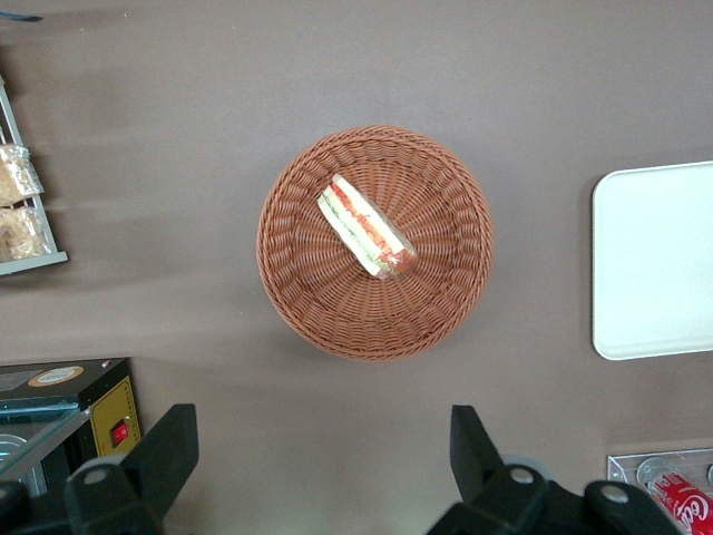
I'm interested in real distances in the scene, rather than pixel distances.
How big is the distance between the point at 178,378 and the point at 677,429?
2.435ft

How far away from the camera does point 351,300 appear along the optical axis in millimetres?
593

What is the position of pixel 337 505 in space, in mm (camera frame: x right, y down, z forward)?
(-35, 358, 664)

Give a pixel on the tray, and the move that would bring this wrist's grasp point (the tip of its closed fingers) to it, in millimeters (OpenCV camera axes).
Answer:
(657,262), offset (425, -67, 430)

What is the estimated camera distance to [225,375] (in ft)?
2.051

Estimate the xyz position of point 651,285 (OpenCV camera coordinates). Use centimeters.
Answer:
(40.7, 1.8, 60.0)

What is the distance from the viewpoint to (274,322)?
0.611 meters

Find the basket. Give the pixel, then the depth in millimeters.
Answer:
(300, 290), 581 millimeters

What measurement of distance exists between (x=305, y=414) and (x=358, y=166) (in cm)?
36.2

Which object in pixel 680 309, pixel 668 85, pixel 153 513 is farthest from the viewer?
pixel 680 309

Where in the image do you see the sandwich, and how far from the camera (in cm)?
[365, 227], 48.5 cm

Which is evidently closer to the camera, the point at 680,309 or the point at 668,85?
the point at 668,85

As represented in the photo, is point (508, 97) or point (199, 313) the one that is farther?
point (199, 313)

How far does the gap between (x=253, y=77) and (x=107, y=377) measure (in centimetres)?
43.2

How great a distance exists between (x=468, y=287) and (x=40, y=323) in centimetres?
59.7

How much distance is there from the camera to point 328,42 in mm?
543

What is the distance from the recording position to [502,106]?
55.7 centimetres

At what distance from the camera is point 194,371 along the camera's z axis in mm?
624

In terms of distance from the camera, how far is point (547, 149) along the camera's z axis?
56.7 centimetres

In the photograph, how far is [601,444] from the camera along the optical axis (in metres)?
0.646
